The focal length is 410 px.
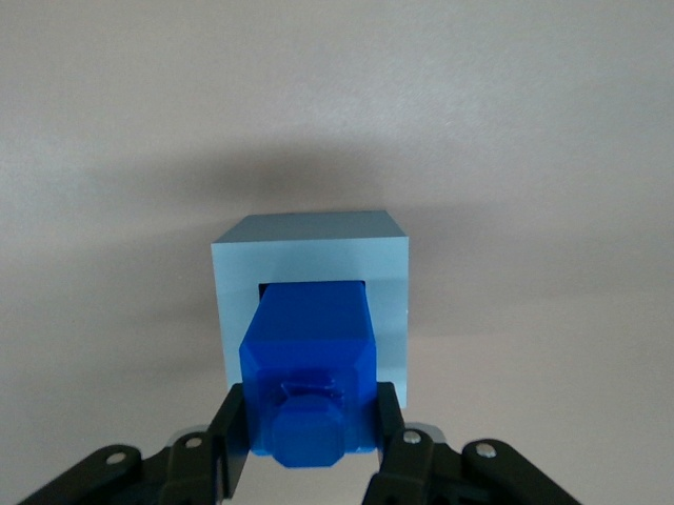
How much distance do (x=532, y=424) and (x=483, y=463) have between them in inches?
9.76

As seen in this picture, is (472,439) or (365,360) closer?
(365,360)

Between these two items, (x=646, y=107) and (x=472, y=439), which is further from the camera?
(x=472, y=439)

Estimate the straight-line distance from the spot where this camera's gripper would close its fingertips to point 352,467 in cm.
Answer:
19.1

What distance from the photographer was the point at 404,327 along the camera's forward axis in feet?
0.648

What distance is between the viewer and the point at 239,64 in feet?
0.785

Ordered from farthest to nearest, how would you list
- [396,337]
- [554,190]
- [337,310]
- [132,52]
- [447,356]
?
[447,356] > [554,190] > [132,52] > [396,337] > [337,310]

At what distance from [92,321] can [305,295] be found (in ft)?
0.611

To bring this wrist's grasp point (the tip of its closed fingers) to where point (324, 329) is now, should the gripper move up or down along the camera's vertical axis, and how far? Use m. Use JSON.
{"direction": "up", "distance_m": 0.025}

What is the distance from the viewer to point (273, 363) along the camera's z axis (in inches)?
5.28

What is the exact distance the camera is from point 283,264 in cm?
19.1

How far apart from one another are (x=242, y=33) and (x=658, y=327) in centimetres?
34.0

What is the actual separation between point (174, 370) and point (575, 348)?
0.287 meters

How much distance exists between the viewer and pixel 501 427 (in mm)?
304

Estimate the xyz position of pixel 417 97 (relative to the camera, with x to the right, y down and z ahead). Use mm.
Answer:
(46, -95, 245)

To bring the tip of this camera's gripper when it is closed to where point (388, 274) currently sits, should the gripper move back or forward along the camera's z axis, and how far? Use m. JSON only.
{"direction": "forward", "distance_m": 0.039}

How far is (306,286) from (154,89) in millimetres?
158

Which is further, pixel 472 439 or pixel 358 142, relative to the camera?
pixel 472 439

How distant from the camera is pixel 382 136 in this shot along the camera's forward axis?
0.251 metres

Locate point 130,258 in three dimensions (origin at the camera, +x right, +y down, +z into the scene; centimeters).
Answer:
(-14.0, 0.3, 26.7)

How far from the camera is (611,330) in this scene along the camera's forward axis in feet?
0.937

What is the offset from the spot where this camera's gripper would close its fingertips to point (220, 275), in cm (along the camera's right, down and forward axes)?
(-4.7, -4.3, 3.6)

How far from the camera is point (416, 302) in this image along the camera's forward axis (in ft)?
0.912

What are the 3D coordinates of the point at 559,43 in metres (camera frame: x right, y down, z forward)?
(0.130, -0.125, 0.239)

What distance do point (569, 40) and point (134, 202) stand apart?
285 millimetres

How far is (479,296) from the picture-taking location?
278 millimetres

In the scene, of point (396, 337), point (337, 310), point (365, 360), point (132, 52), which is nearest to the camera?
point (365, 360)
